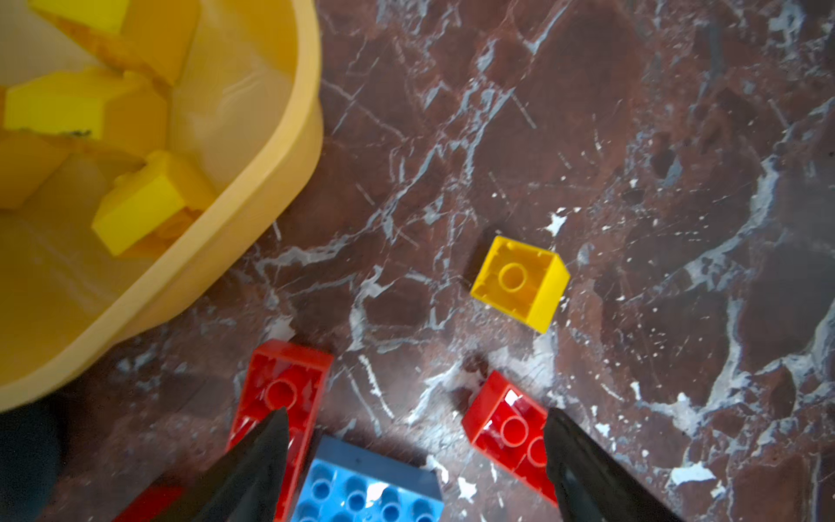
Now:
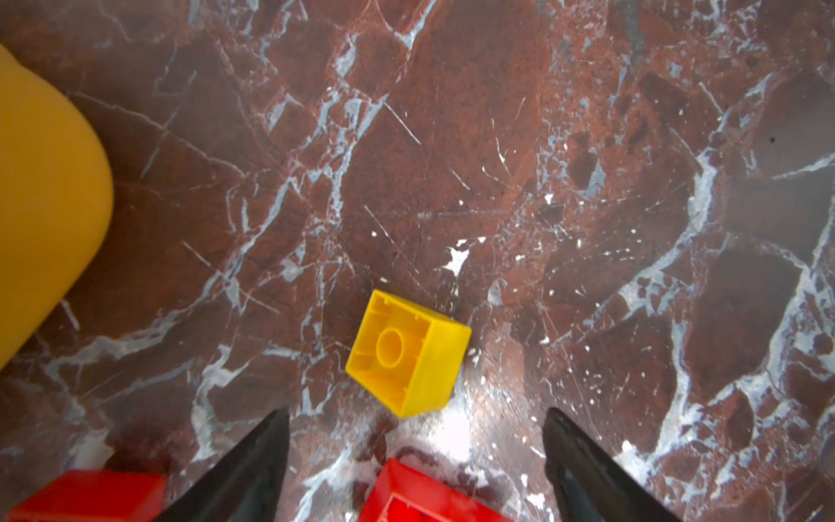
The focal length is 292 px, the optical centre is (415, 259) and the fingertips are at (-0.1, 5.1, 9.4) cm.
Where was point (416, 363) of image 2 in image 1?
[541, 286]
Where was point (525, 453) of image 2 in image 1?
[597, 388]
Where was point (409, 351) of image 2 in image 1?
[530, 280]
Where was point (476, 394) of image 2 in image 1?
[561, 333]
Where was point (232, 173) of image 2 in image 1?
[396, 137]
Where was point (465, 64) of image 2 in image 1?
[575, 69]
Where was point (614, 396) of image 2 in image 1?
[674, 354]
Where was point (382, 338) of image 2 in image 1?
[505, 270]
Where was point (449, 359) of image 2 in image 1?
[556, 292]
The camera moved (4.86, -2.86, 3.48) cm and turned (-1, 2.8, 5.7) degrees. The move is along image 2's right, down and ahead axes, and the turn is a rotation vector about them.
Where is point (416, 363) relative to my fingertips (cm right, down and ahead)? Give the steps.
In image 1: (541, 286)
Lens distortion: small
Without the rotation = (541, 286) rotated by (1, -2.8, -5.7) degrees = (526, 269)
Parallax in x = 526 - 416 = 110 px
Pixels from centre = 526 - 415 = 111 px
Depth = (focal length · move right - pixels from centre · move ahead) / parallax = (292 · 4.86 - 111 · 3.48) / 110 = (1419.12 - 386.28) / 110 = 1032.84 / 110 = 9.4 cm
Right of the camera ≈ 0.0 cm
Down from the camera ≈ 3.1 cm
Offset = (right, down, depth) - fingertips = (0.0, 3.1, 9.4) - (-0.1, 5.1, 9.4) = (0.1, -2.0, 0.0) cm
If I closed now, would that point be between the fingertips? maybe
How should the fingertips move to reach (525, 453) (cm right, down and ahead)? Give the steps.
In image 1: (597, 388)
Lens distortion: small
Without the rotation = (597, 388) rotated by (1, -2.8, -5.7) degrees = (588, 361)
Parallax in y = 361 - 453 = -92 px
Pixels from centre = 361 - 259 = 102 px
Depth = (focal length · move down - pixels from centre · move ahead) / parallax = (292 · (-2.86) - 102 · 3.48) / (-92) = (-835.12 - 354.96) / (-92) = -1190.08 / (-92) = 12.9 cm
Right of the camera ≈ 4.9 cm
Down from the camera ≈ 8.0 cm
Offset = (right, down, depth) - fingertips = (4.9, 8.0, 12.9) - (-0.1, 5.1, 9.4) = (5.0, 2.9, 3.5) cm
If I closed now, would that point be between the fingertips? no
